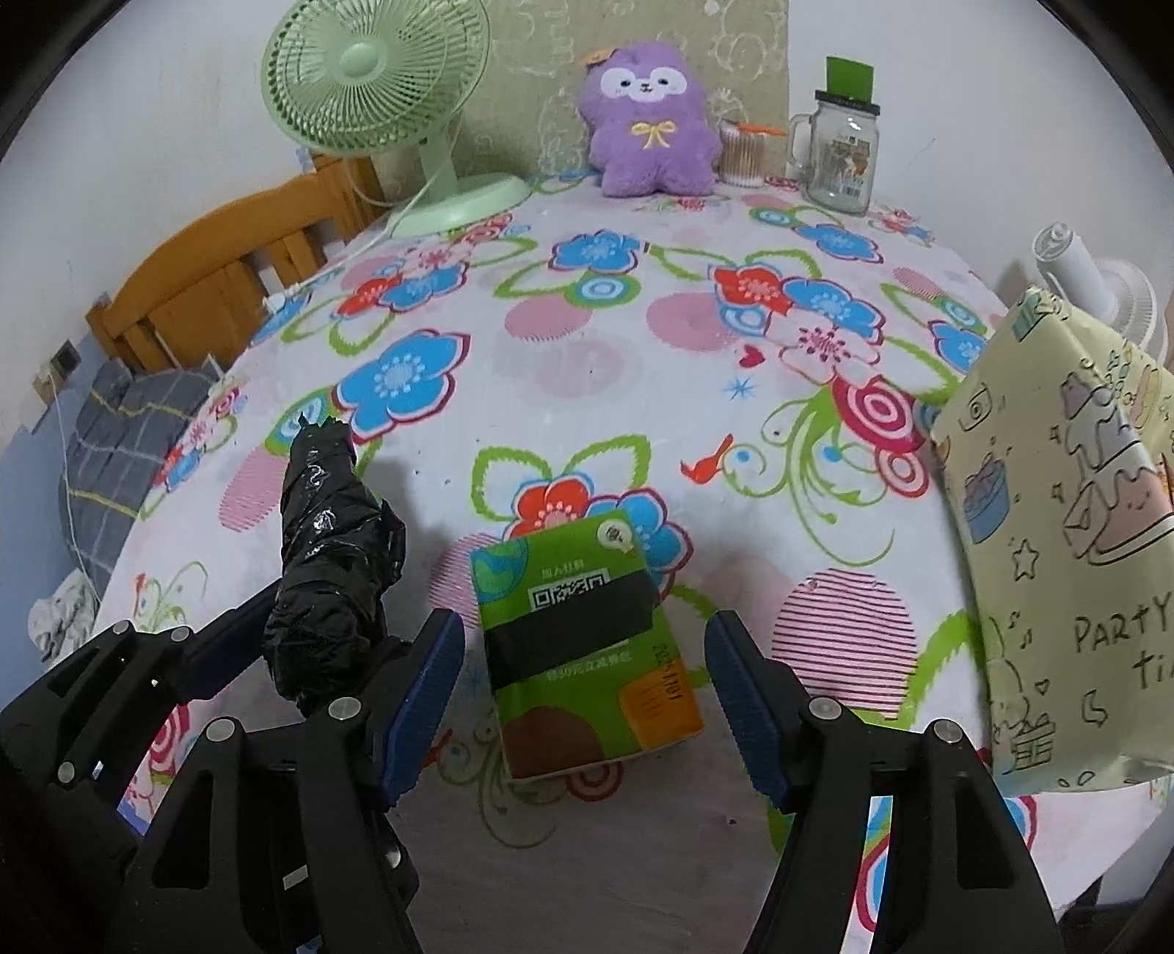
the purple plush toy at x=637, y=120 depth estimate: 12.8 inches
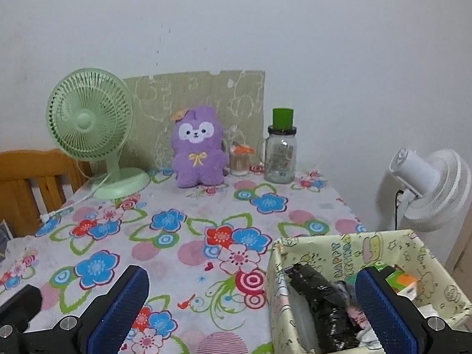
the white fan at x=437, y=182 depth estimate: 25.1 inches
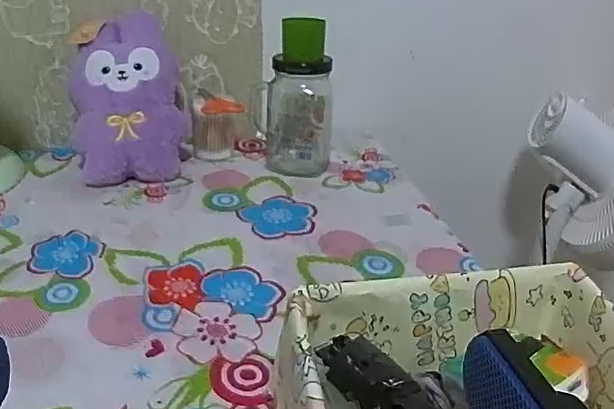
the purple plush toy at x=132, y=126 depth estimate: 24.7 inches
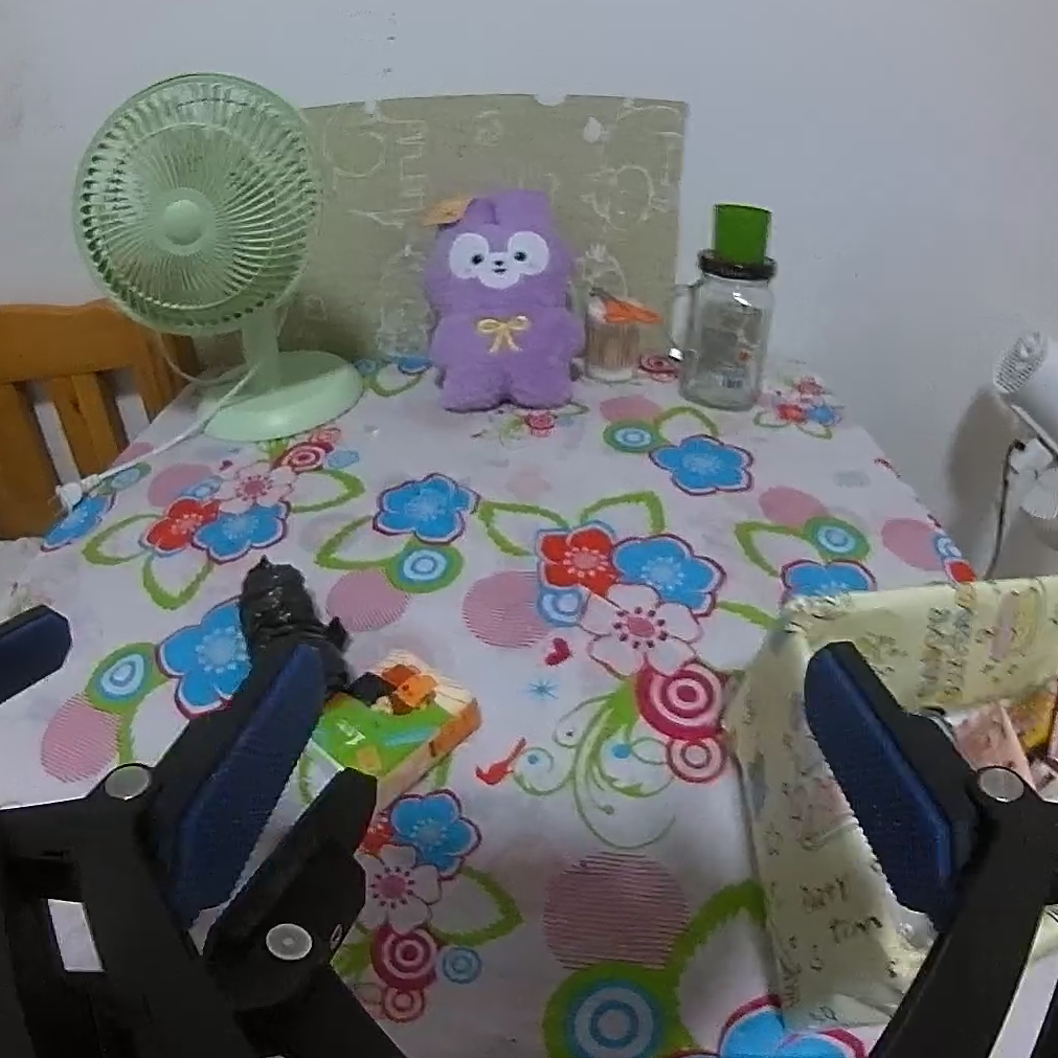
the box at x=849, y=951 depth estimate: 5.1 inches
